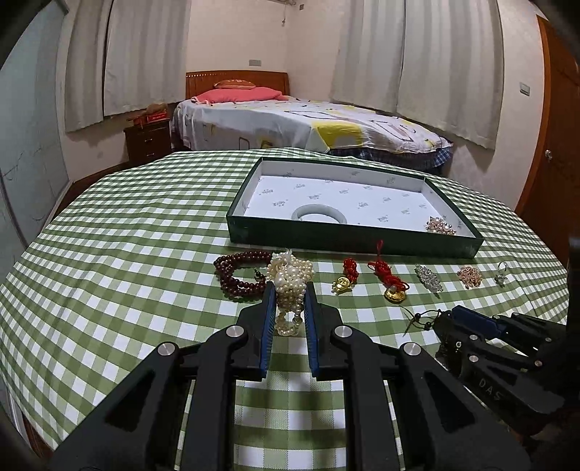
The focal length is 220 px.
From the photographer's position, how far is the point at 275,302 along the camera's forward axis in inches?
4.42

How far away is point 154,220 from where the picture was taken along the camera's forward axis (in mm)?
269

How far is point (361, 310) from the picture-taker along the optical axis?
17.8 centimetres

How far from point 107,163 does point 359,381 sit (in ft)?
8.924

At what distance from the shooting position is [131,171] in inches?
16.93

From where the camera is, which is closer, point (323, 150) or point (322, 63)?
point (323, 150)

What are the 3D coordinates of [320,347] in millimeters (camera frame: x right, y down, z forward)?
(10, 39, 70)

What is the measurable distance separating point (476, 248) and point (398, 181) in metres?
0.213

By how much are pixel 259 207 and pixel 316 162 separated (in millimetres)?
153

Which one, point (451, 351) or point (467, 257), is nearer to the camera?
point (451, 351)

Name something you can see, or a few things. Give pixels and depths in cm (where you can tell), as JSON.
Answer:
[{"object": "pale jade bangle", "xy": [318, 210]}, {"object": "pearl necklace", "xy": [288, 281]}, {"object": "pearl brooch", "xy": [439, 225], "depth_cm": 26.9}, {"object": "green tray", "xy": [348, 240], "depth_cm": 23.0}]

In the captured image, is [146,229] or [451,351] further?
[146,229]

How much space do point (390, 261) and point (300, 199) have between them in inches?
6.40

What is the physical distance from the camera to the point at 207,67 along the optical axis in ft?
6.191

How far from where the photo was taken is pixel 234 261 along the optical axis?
209mm

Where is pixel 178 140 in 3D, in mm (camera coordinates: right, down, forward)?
(-1214, -1013, 2043)

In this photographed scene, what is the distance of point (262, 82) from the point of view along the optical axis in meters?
2.332

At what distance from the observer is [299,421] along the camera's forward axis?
0.102 metres
